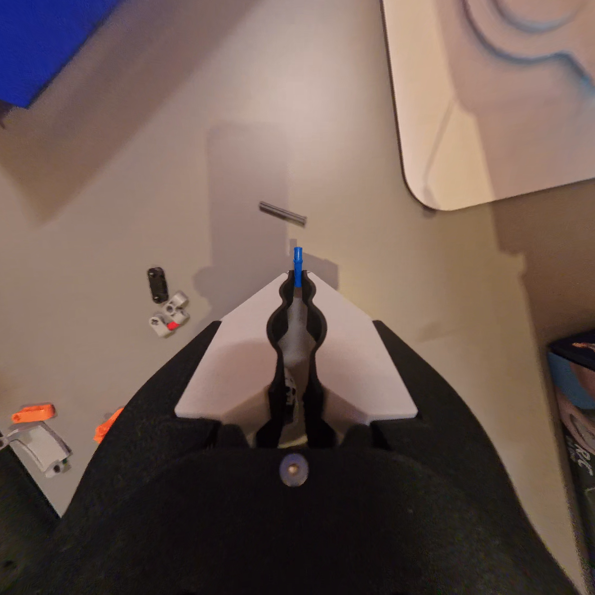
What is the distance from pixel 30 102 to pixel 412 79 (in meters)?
0.22

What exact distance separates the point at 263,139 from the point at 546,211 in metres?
0.19

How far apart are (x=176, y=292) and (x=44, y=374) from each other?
11.4 centimetres

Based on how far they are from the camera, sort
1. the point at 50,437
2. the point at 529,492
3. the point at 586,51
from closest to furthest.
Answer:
the point at 586,51, the point at 50,437, the point at 529,492

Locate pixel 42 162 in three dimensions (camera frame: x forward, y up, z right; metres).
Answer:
(0.152, 0.082, -0.155)

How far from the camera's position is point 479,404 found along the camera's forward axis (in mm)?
193

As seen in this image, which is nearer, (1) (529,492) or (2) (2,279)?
(2) (2,279)

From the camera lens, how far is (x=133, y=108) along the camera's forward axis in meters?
0.15

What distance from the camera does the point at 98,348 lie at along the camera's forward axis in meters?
0.18

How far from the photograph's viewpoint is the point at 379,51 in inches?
5.71

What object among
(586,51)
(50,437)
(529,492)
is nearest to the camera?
(586,51)

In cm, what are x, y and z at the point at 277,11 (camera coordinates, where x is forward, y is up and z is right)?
(14.0, 16.1, -1.1)

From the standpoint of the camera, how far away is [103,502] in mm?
48

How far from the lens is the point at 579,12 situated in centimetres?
13.5

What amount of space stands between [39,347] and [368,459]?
230mm

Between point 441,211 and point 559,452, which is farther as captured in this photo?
point 559,452

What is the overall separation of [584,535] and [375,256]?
31.1 centimetres

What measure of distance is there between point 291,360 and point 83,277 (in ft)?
0.50

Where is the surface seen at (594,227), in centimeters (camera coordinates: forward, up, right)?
(16.8, 4.7, 20.1)

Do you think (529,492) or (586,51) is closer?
(586,51)

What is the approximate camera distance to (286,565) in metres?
0.04

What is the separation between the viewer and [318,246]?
0.548 feet

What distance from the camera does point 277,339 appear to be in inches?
4.14
